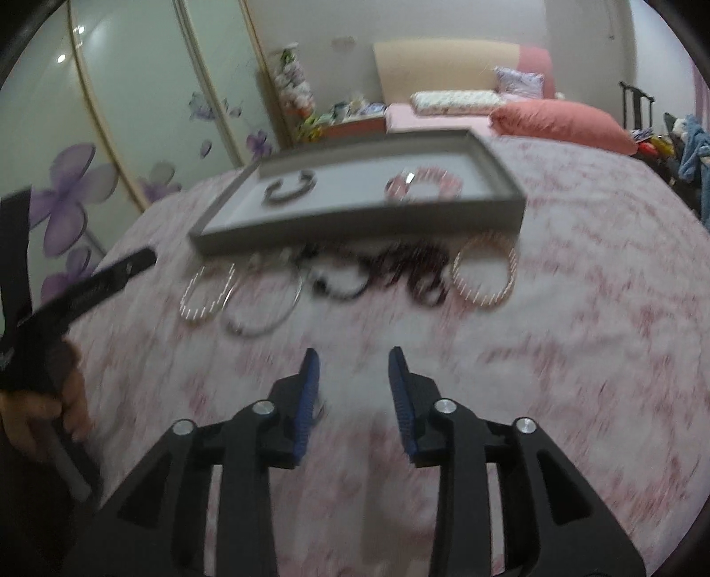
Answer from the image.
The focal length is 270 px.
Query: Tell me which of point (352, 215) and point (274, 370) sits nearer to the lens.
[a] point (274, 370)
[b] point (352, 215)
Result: a
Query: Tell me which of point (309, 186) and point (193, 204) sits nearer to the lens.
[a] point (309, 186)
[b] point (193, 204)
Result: a
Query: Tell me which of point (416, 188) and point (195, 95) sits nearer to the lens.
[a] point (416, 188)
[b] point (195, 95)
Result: a
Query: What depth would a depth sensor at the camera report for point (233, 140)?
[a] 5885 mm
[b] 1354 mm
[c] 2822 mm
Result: b
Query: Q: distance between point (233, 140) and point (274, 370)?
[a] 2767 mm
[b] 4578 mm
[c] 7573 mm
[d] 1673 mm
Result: d
